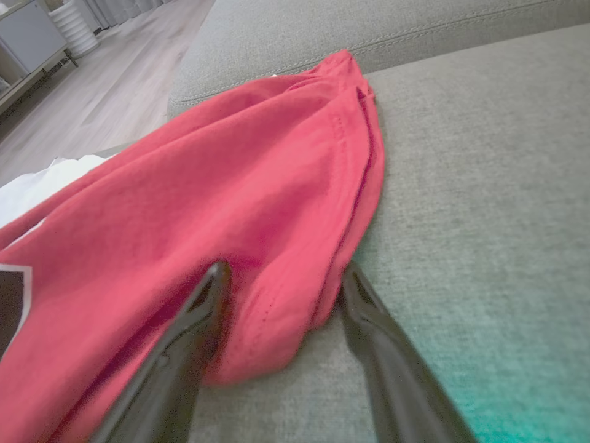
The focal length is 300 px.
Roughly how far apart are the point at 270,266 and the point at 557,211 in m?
0.094

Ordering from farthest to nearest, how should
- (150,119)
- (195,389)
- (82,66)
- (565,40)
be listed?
(82,66) → (150,119) → (565,40) → (195,389)

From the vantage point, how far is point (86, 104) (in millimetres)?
1650

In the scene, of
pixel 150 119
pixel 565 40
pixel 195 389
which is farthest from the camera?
pixel 150 119

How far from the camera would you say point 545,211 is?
0.099 meters

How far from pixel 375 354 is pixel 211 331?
0.045 meters

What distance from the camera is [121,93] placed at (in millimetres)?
1576

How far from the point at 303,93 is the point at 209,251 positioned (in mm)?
117

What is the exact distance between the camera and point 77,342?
9.7 centimetres

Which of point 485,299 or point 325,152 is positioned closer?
point 485,299

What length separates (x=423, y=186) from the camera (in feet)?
0.394

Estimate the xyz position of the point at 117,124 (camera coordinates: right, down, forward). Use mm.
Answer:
(-782, -428, 1325)

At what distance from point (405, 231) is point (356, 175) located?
30mm

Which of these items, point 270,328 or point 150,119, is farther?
point 150,119

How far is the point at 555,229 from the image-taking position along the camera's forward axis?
9.4cm

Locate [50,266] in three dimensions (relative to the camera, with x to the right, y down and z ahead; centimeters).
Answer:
(-9.5, 1.7, 11.0)

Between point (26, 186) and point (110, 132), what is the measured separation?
1.225m

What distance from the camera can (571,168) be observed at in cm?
10.8

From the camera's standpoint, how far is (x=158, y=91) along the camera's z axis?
1419 millimetres

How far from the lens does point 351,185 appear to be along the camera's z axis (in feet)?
0.390

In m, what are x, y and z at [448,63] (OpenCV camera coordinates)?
(0.092, -0.095, 0.192)

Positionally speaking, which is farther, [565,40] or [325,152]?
[565,40]
